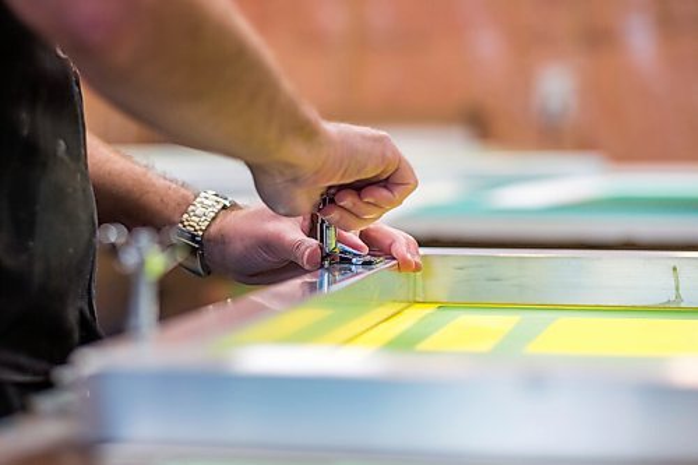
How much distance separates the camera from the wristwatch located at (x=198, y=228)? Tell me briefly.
Relative to the camera, the wristwatch located at (x=198, y=228) sits at a depth of 1.473 meters.
